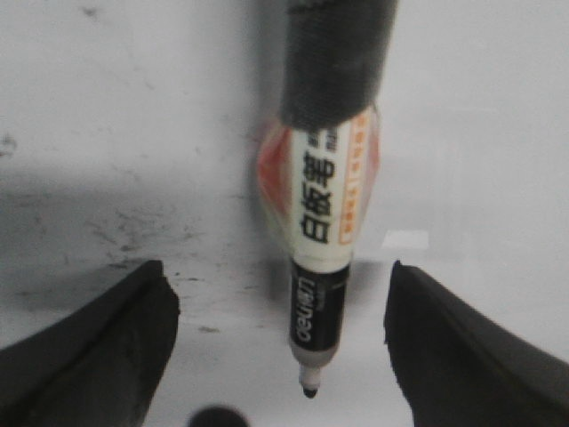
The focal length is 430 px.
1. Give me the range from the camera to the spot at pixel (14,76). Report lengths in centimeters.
about 9.8 centimeters
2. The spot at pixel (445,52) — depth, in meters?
about 0.100 meters
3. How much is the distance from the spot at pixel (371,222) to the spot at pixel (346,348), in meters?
about 0.056 meters
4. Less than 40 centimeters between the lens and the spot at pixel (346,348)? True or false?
true
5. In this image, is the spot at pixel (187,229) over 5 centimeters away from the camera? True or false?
true
